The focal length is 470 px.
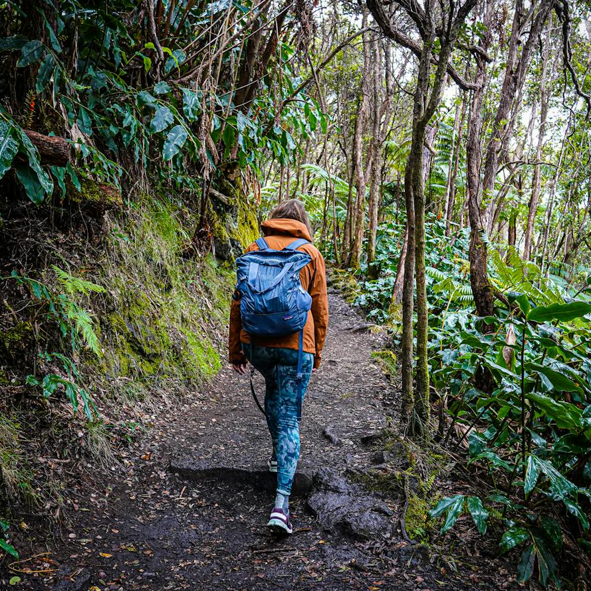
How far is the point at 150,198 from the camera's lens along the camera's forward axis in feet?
18.4

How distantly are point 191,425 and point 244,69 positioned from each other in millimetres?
5069

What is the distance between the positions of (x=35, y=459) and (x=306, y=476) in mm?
1699

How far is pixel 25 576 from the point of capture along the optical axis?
84.7 inches

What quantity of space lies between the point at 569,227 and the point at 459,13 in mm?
15242

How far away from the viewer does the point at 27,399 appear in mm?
2928

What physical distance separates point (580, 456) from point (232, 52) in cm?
552

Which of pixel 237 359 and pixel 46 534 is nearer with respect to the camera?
pixel 46 534

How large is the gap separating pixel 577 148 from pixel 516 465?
433 inches

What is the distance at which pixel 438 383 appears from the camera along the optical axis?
416 centimetres

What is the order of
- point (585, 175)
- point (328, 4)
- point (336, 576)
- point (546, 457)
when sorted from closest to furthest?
1. point (336, 576)
2. point (546, 457)
3. point (328, 4)
4. point (585, 175)

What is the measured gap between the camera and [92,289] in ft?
12.1

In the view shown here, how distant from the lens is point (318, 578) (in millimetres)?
2369

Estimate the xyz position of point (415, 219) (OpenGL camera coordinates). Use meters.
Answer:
(0.91, 0.58, -3.57)

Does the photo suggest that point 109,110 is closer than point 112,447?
No

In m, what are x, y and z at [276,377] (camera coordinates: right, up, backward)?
(-0.12, -0.50, -2.86)

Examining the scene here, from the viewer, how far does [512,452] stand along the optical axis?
2.90 m

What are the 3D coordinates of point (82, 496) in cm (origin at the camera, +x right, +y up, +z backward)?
(-130, -123, -282)

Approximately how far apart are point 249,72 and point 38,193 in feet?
16.0

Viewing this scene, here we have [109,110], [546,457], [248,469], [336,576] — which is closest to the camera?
[336,576]

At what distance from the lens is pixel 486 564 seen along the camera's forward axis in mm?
2446

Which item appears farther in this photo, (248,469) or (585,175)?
(585,175)

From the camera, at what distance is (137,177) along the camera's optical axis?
5384mm
